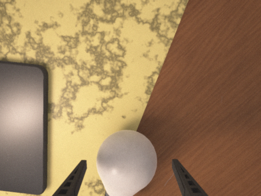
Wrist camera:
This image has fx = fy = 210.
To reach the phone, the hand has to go left.
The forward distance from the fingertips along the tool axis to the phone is 3.9 cm.
